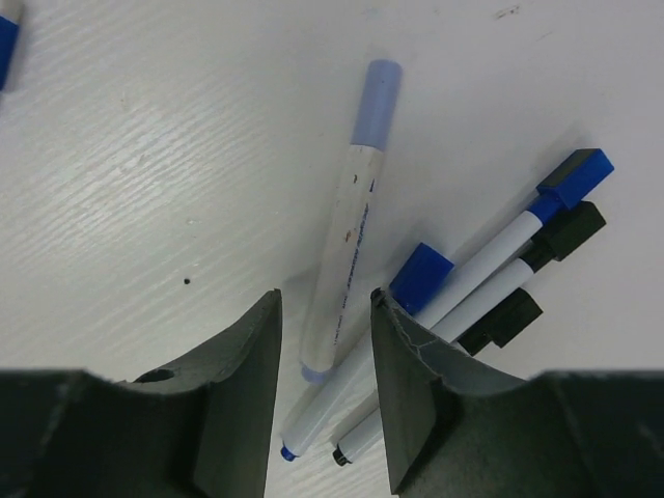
Prompt: Which vertical direction in the frame gets the pale-blue cap at pixel (376, 102) over to the white barrel?
Response: Down

Prompt: which direction should the gripper slide sideways so it gets closer to the pale-blue cap at pixel (376, 102)?
Response: Right

